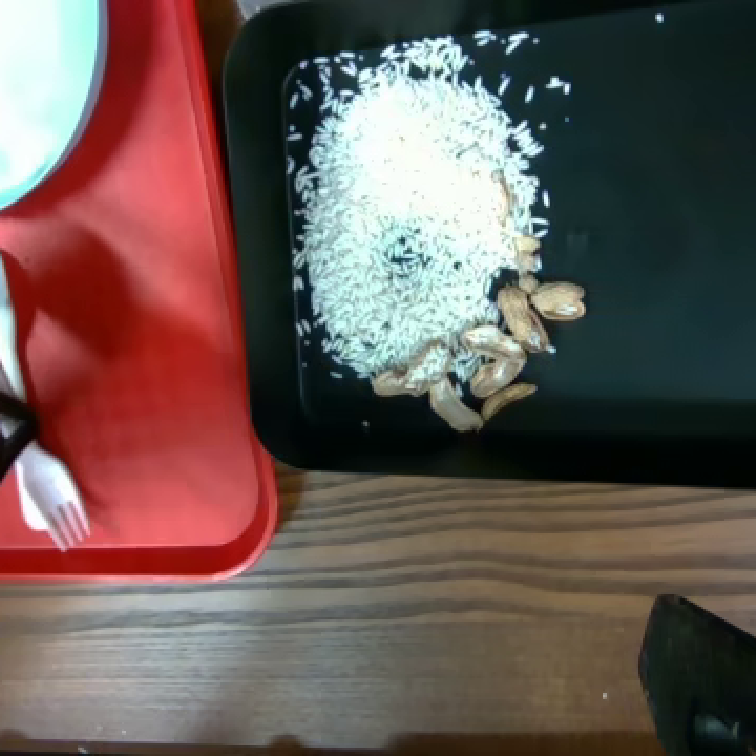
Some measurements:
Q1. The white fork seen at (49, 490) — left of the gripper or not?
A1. yes

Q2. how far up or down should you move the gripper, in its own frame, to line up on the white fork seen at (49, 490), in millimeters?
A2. The up/down move of the end effector in its own frame that lines it up with the white fork seen at (49, 490) is 143mm down.

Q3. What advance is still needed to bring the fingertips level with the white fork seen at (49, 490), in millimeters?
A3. The forward distance from the fingertips along the approach axis to the white fork seen at (49, 490) is 244mm.

